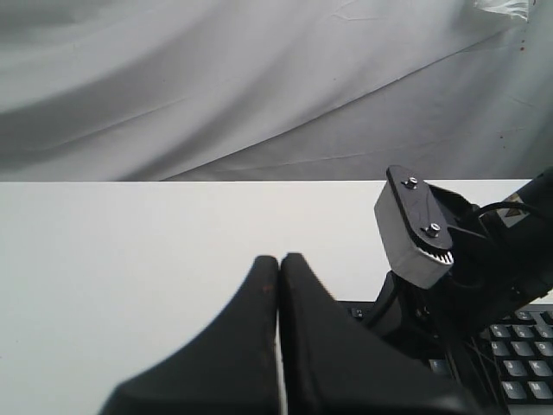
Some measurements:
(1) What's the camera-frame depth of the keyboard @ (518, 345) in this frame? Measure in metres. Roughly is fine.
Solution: I'd say 0.34 metres.
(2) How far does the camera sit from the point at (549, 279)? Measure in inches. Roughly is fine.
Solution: I'd estimate 9 inches.
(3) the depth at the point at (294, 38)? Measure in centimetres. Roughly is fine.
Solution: Maybe 99 centimetres.
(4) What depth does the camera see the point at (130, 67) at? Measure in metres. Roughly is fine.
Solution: It's roughly 0.98 metres from the lens.
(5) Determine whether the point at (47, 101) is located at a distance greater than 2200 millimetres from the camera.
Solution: No.
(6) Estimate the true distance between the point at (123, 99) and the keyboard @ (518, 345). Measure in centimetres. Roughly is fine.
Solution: About 95 centimetres, straight-line.
